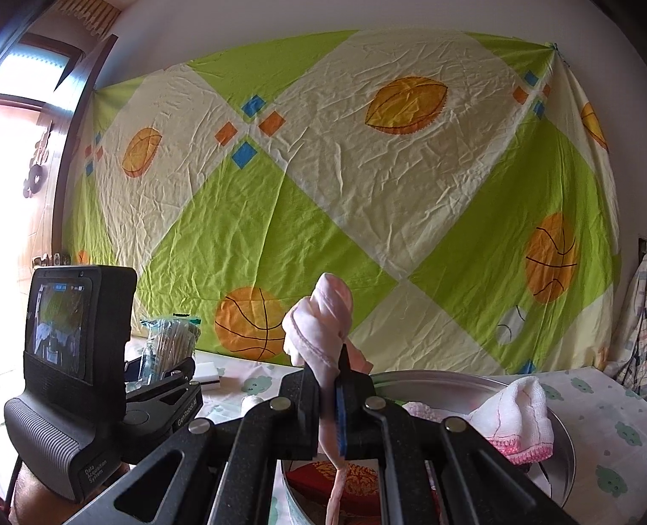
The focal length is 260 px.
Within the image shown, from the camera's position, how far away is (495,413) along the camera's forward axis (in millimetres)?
184

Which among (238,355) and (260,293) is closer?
(260,293)

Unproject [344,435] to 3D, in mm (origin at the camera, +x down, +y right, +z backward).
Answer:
(49, 6, -62)

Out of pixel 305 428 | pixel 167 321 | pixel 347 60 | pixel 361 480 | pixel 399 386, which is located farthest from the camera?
pixel 347 60

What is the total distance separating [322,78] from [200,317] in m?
0.490

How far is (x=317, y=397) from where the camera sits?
0.263 feet

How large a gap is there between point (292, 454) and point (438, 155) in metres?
0.415

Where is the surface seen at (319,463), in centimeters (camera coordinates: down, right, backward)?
(15.1, -0.3, -15.4)

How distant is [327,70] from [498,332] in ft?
1.799

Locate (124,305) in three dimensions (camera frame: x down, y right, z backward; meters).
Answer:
(0.019, -0.100, -0.102)

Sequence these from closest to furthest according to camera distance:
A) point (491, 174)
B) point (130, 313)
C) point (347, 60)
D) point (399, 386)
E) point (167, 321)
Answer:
point (130, 313) < point (167, 321) < point (399, 386) < point (491, 174) < point (347, 60)

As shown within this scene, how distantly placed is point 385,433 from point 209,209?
0.448 meters

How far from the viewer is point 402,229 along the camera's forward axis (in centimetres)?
37.5

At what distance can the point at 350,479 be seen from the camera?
0.136 m

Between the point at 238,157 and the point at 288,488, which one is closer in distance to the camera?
the point at 288,488

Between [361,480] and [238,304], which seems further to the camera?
[238,304]

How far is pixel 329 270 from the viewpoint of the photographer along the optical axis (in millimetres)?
396

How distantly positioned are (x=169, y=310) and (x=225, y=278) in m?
0.168

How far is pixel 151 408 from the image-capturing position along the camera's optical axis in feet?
0.351

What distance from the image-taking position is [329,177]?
385 millimetres

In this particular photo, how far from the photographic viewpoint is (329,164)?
0.384 metres

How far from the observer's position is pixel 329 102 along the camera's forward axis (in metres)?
0.378

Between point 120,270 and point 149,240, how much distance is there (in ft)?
1.454
